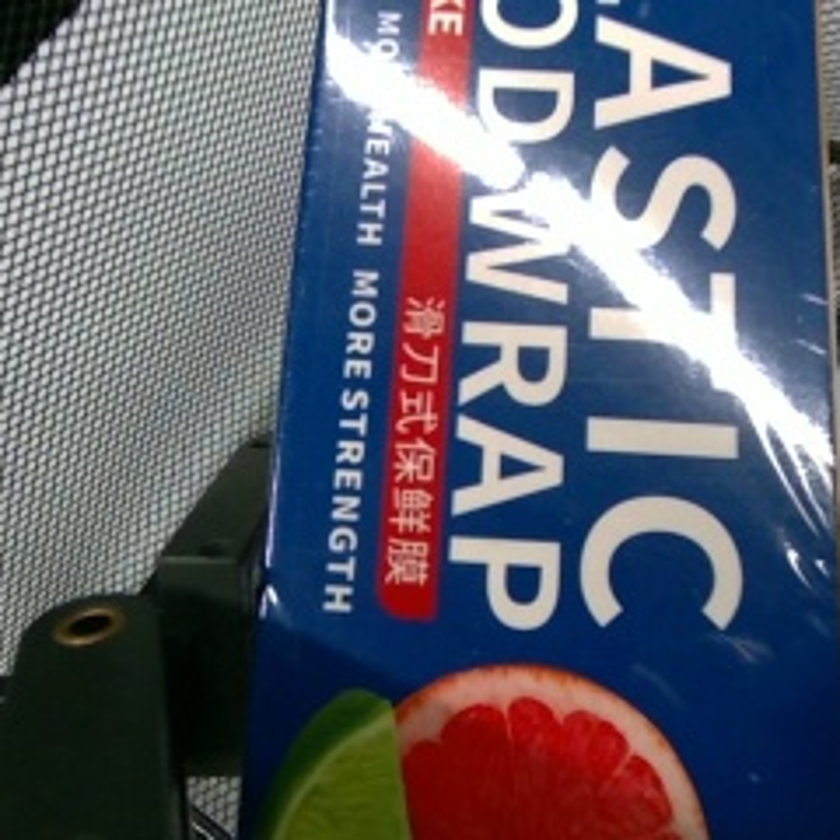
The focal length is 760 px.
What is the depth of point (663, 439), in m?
0.07
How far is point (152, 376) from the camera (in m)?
0.30
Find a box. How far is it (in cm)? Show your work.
Pixel: (547, 670)
Endpoints: (281, 420), (831, 420)
Span in pixels = 831 - 281 = 550 px
True span: about 5.3 cm
Depth = focal length * true span / span in pixels = 760 * 5.3 / 550 = 7.3 cm
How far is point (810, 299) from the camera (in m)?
0.07
